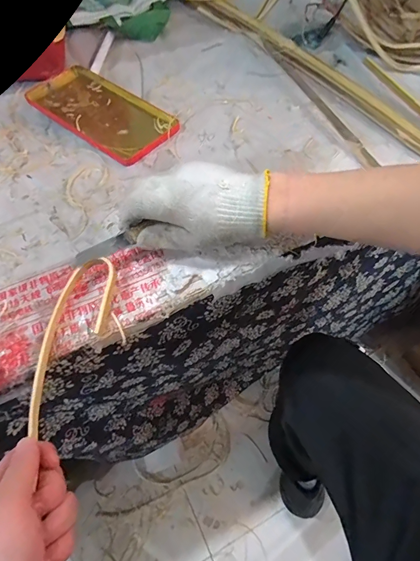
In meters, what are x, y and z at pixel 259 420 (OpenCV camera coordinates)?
(0.136, 0.384, 0.951)

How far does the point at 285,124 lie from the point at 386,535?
0.52m

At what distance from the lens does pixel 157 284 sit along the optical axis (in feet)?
1.18

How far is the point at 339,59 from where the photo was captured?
588mm

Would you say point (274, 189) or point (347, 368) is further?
point (347, 368)

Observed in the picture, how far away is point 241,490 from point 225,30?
1.03 meters

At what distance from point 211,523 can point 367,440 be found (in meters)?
0.60

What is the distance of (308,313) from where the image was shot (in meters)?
0.59

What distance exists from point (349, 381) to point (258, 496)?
0.57 m

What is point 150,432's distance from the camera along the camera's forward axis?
2.228 ft

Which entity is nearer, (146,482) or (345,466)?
(345,466)

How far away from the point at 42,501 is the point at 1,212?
33.5 cm

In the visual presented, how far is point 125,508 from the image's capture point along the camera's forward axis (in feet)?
2.82

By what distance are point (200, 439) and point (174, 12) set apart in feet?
3.32

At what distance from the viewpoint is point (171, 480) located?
2.894 feet

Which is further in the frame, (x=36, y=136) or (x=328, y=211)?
(x=36, y=136)

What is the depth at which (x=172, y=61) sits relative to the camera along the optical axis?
0.63m

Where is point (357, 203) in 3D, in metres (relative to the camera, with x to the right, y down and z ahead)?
(0.126, -0.066, 0.297)

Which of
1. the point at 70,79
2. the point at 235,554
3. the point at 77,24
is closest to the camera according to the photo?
the point at 70,79

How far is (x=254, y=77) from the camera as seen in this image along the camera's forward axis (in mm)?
574

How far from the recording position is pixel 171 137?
499 millimetres

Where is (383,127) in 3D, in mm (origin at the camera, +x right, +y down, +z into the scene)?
(234, -207, 467)

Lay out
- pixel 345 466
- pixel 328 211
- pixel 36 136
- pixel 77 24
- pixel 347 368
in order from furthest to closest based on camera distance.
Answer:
pixel 77 24
pixel 36 136
pixel 347 368
pixel 345 466
pixel 328 211
